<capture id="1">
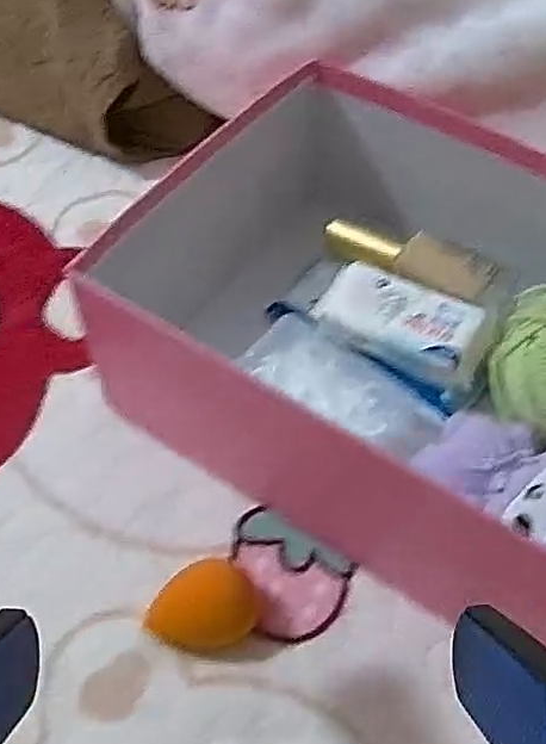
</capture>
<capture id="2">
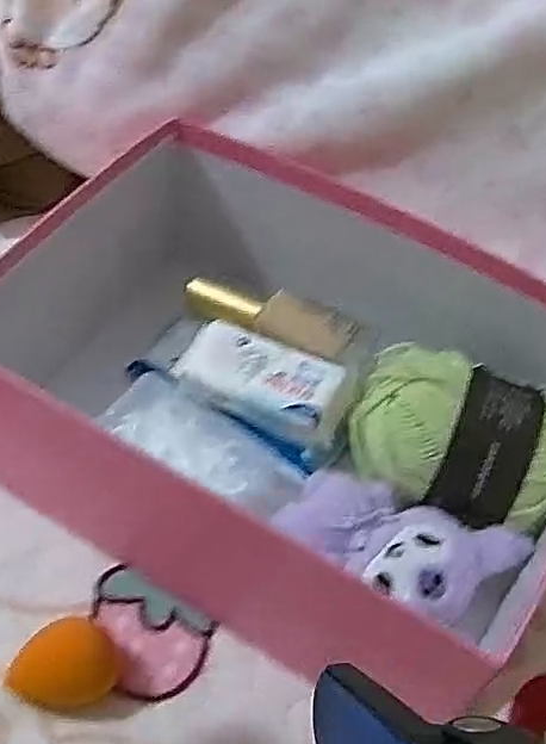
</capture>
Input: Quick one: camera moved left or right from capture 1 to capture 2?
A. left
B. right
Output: B
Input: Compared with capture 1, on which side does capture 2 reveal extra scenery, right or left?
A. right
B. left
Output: A
